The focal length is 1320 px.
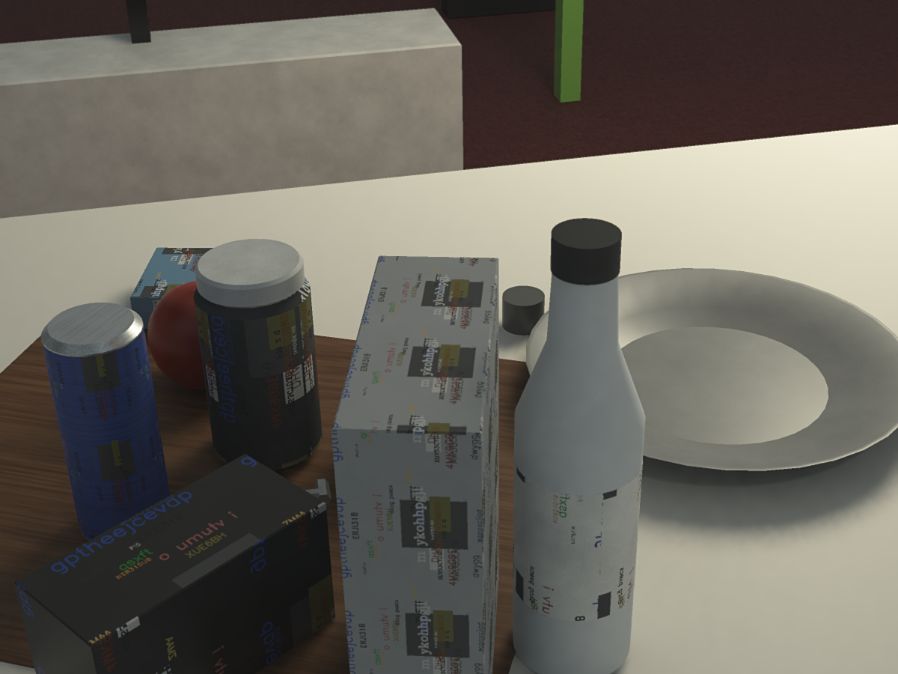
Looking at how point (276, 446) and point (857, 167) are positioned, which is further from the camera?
point (857, 167)

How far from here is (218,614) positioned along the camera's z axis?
0.625 meters

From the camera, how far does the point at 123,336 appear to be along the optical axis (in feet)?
2.260

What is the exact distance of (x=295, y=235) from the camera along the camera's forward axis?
1095 millimetres

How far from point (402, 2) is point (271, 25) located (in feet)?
4.774

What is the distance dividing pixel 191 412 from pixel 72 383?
0.182m

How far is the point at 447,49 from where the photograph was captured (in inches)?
93.88

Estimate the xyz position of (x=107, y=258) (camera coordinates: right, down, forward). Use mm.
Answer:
(-275, -63, 1065)

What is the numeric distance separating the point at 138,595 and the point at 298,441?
0.213 metres

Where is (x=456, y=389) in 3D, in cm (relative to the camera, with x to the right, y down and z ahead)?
(0.3, 2.1, 52.2)

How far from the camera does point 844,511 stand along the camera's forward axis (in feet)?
2.515

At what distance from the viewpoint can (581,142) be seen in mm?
2930

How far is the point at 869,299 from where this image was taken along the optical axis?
983mm

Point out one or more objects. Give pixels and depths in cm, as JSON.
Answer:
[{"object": "box", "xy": [421, 469], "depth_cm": 50.6}, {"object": "bottle", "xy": [578, 469], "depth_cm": 58.7}]

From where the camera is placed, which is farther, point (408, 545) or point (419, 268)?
point (419, 268)

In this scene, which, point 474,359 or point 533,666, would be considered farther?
point 533,666

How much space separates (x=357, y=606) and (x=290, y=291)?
0.843 feet

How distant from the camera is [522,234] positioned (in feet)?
3.574
